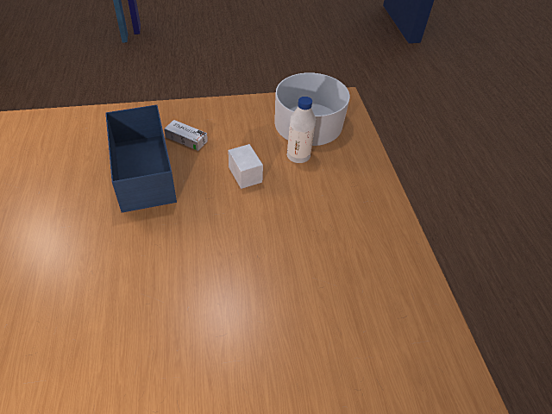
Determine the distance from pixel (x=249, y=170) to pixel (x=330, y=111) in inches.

13.7

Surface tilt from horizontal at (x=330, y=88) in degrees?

89

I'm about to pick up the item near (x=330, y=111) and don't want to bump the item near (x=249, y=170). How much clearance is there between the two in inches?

4.7

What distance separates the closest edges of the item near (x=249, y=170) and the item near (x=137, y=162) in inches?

5.3

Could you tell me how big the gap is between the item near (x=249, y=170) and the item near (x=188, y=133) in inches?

3.7

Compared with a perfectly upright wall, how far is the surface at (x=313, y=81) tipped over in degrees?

1

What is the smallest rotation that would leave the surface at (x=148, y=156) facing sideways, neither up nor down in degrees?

90

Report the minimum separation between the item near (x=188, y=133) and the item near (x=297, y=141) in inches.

7.8

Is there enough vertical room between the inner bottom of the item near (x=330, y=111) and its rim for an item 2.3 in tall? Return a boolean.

True

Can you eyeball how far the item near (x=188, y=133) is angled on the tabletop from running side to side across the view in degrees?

28

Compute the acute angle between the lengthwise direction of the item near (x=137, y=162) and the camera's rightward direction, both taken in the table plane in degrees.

73

